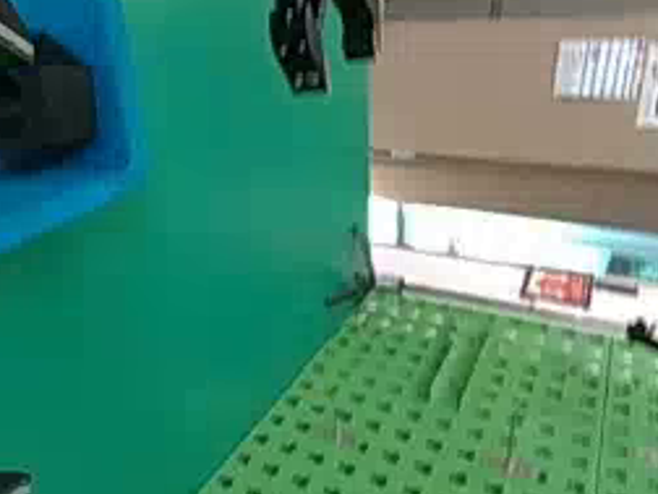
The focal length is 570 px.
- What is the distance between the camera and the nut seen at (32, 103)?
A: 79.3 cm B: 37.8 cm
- B
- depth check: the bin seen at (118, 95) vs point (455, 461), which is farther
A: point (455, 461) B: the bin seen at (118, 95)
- A
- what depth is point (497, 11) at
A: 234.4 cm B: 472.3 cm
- A
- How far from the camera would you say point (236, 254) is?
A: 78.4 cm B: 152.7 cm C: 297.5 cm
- A
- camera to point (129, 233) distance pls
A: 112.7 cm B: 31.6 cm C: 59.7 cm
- C
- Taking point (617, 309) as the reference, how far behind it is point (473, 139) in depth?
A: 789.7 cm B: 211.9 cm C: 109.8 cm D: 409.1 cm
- C
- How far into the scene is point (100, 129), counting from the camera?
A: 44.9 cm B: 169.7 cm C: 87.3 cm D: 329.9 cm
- A
